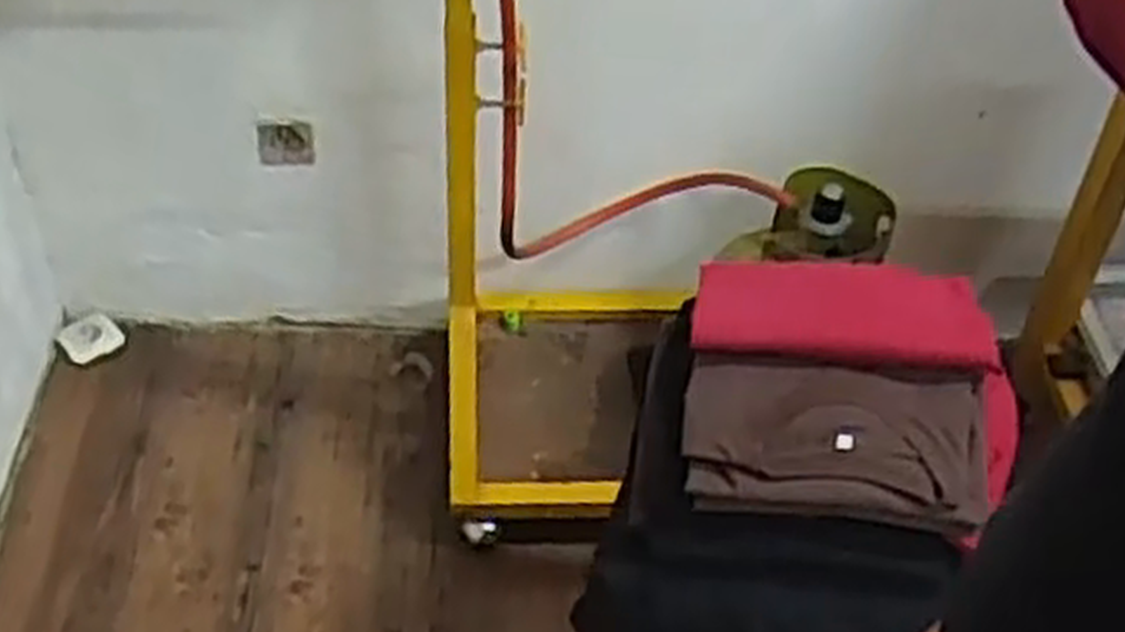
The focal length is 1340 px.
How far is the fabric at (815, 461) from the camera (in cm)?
115.7
